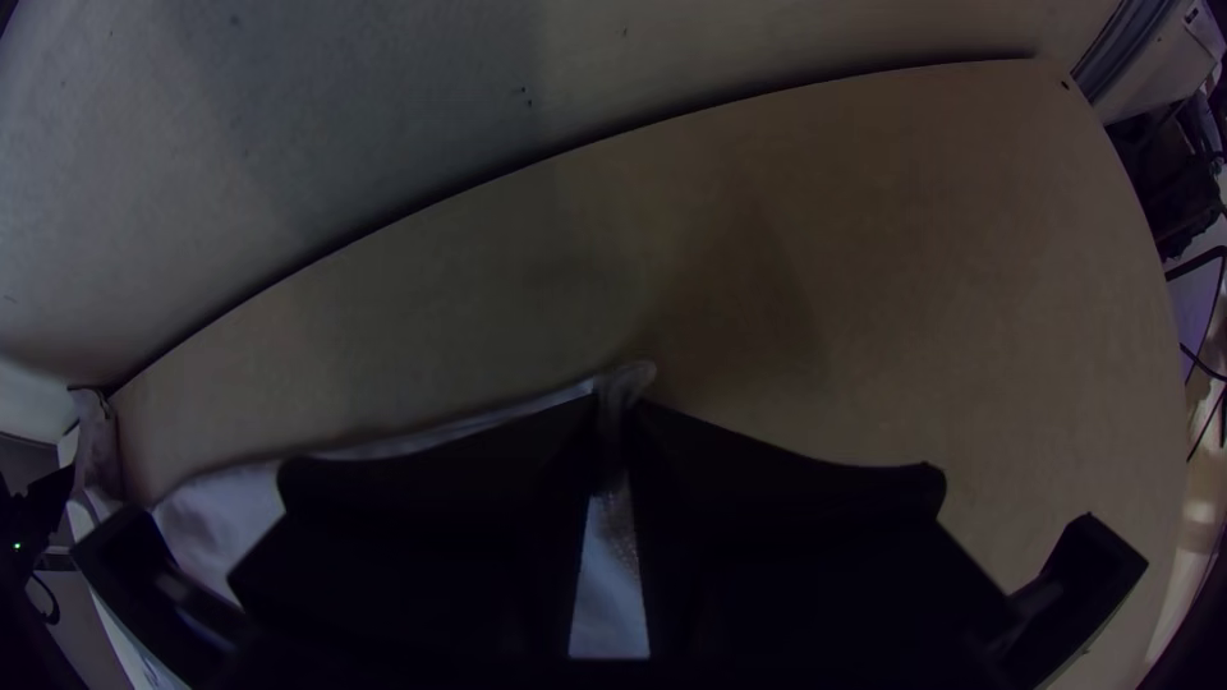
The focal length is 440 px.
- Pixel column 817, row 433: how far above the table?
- about 0.0 centimetres
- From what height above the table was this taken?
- about 11.7 centimetres
